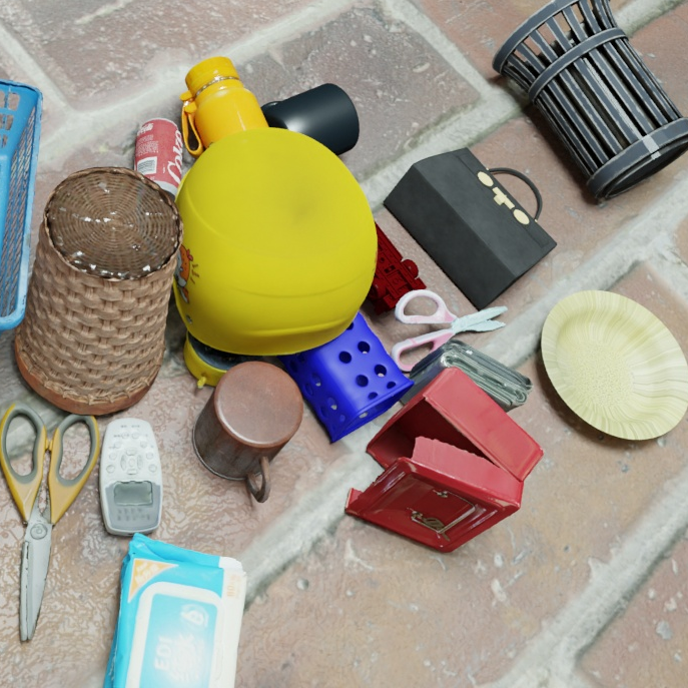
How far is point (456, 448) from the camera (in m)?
0.84
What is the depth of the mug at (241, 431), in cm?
89.4
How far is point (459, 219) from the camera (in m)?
1.09
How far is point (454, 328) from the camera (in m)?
1.02
